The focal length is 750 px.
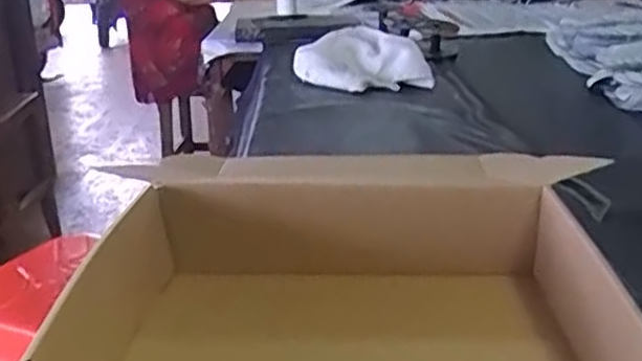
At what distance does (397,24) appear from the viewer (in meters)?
1.571

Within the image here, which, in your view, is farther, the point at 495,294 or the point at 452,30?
the point at 452,30

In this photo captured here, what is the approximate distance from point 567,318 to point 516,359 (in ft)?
0.155

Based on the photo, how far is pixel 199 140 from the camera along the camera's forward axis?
8.783ft

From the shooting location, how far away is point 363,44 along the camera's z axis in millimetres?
1407

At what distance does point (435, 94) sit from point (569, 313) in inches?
32.38

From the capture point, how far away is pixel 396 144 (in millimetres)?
1086

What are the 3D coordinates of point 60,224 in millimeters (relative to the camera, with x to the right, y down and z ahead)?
(-888, 150, 2561)

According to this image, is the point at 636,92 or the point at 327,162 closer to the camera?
the point at 327,162

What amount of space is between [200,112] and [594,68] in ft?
5.355

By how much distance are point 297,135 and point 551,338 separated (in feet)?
2.247

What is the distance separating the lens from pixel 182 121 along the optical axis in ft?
8.988

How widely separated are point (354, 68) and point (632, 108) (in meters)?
0.481

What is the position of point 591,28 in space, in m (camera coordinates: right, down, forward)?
(0.534, -0.300, 1.466)

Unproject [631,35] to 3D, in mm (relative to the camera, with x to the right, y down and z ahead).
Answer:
(641, -301, 1531)

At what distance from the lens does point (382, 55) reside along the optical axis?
4.471ft

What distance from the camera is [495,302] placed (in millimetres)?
593

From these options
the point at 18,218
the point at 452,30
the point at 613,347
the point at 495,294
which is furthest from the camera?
the point at 18,218

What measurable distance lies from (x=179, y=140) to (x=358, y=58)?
1471mm

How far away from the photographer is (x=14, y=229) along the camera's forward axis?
220.4 cm

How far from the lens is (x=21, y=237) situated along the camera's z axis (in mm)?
2218

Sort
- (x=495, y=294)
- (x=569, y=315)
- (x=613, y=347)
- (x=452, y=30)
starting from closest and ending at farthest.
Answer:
(x=613, y=347) → (x=569, y=315) → (x=495, y=294) → (x=452, y=30)

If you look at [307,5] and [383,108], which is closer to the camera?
[383,108]
